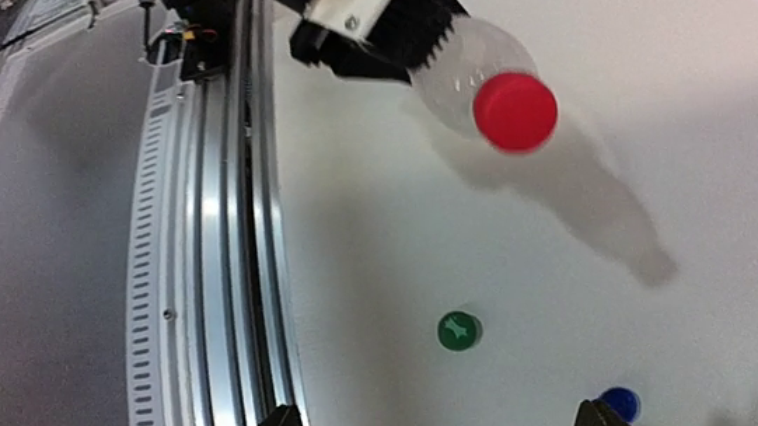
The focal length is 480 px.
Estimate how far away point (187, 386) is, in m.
0.34
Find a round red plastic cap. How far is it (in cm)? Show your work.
Position in the image: (513, 108)
Opposite edges: (474, 112), (556, 112)
Size in pixels = 556 - 474 = 82 px
Actual size ~ 3.0 cm
Depth = focal length * actual size / size in pixels = 480 * 3.0 / 82 = 17.6 cm
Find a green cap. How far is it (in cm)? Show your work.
Position in the image: (457, 327)
Opposite edges: (437, 331), (479, 331)
Size in pixels = 479 - 437 = 42 px
Actual size ~ 3.2 cm
Depth = focal length * actual size / size in pixels = 480 * 3.2 / 42 = 36.6 cm
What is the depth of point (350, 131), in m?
0.47
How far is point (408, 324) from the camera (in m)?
0.36
